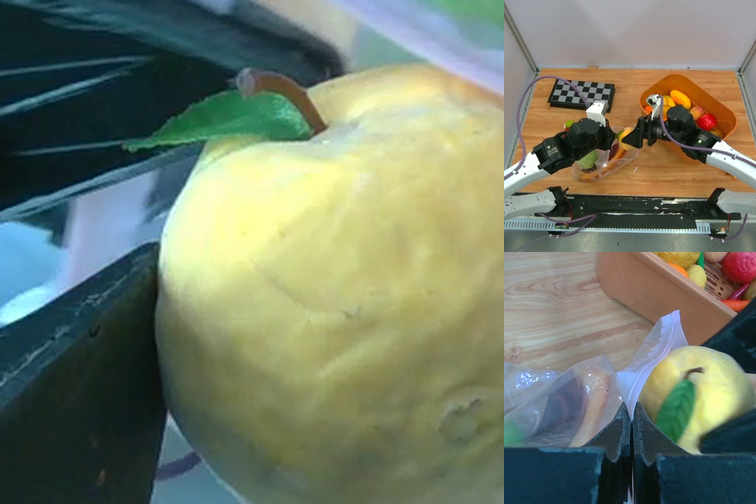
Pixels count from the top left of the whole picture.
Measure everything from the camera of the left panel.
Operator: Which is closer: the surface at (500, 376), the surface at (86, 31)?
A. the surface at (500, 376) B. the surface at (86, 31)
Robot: A
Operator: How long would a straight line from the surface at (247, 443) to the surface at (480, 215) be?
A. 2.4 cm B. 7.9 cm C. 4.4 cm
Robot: C
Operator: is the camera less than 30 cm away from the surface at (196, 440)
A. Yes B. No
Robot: A
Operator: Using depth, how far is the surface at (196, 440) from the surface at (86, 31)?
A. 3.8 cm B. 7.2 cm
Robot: B
